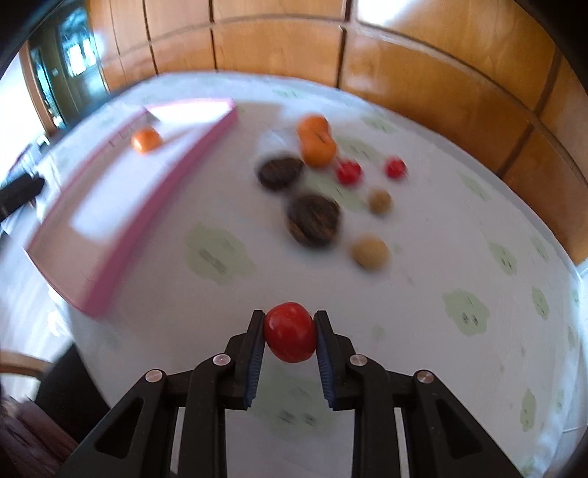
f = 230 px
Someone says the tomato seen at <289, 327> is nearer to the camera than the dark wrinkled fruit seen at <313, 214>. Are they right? yes
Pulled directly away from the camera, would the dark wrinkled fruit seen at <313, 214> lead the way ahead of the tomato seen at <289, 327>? yes
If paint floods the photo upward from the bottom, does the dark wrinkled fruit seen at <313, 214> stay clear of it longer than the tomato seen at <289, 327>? yes
